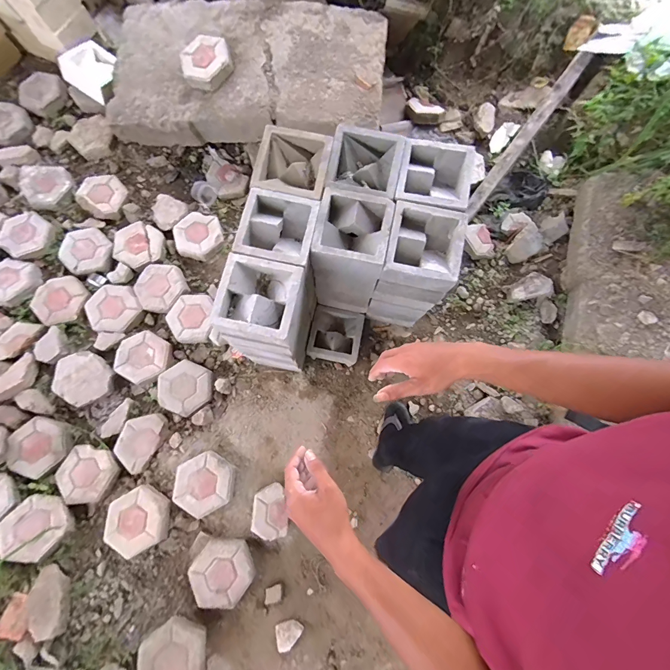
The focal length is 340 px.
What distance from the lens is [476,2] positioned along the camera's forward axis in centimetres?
157.0

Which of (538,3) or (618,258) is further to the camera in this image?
(538,3)

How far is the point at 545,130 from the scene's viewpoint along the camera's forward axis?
157.9 centimetres

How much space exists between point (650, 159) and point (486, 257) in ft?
1.999

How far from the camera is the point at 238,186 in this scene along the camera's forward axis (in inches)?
62.47

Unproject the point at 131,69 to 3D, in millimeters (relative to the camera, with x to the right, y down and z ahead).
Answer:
(-886, -1159, 1499)

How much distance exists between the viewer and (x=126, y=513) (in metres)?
1.198

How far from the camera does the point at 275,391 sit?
1.416 metres

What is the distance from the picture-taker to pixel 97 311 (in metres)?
1.401

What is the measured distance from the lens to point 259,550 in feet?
4.097

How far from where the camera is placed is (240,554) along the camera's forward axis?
1211mm

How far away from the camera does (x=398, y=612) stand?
38.2 centimetres

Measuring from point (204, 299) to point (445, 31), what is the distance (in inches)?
66.38

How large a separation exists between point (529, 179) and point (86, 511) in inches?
90.03

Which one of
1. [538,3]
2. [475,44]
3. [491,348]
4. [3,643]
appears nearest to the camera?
[491,348]

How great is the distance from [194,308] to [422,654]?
4.419ft

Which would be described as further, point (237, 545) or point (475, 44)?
point (475, 44)

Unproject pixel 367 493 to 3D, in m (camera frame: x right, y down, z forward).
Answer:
(0.127, 0.617, 1.337)

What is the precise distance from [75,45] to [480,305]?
224.1cm

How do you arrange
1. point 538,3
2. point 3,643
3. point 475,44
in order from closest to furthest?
point 3,643, point 538,3, point 475,44

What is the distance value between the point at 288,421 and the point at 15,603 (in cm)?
105.0

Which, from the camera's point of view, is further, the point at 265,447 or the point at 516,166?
the point at 516,166

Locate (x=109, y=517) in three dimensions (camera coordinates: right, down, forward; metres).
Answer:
(-0.792, 0.642, 1.209)
